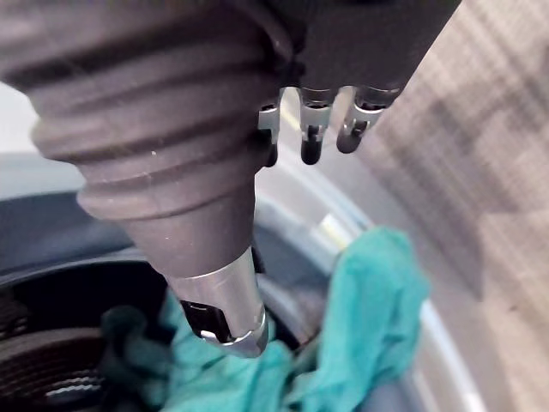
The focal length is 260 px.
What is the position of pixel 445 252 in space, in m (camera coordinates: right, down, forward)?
(0.299, 0.063, 0.433)

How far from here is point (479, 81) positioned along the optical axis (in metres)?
0.33

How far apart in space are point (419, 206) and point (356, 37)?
16.76 inches

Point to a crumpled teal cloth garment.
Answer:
(371,287)

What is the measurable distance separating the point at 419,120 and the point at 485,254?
24.0cm

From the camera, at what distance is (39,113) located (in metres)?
0.05

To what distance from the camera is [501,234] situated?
392 mm

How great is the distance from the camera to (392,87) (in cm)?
9.0

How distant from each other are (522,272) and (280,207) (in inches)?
17.41

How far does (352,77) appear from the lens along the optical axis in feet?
0.25

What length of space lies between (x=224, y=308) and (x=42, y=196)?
10.7 cm

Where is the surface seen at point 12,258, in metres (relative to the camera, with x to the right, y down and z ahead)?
(-0.116, 0.020, 0.117)

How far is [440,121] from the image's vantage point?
367mm

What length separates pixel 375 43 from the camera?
65 millimetres

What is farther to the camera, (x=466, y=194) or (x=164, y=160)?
(x=466, y=194)

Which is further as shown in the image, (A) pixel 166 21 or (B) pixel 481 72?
(B) pixel 481 72

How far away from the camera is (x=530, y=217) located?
0.37 metres

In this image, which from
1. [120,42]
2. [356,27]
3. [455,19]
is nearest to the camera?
[120,42]
